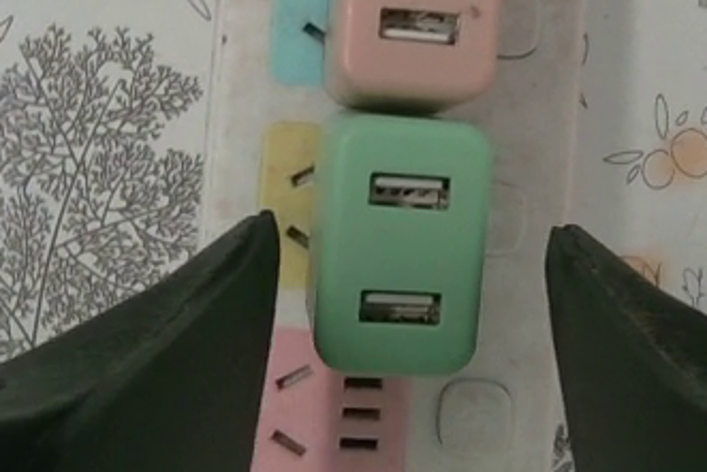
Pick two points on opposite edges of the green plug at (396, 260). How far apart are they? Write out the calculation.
Real size ≈ 4.0 cm
Endpoints: (388, 375), (407, 117)
Size in pixels = √((407 - 388)² + (375 - 117)²) = 259 px
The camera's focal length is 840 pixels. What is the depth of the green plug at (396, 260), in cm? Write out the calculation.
Distance = focal length × real size / size in pixels = 840 × 4.0 / 259 = 13.0 cm
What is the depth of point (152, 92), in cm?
19.8
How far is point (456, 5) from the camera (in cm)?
13.1
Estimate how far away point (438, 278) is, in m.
0.128
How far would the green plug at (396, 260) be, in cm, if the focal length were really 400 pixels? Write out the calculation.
Distance = focal length × real size / size in pixels = 400 × 4.0 / 259 = 6.2 cm
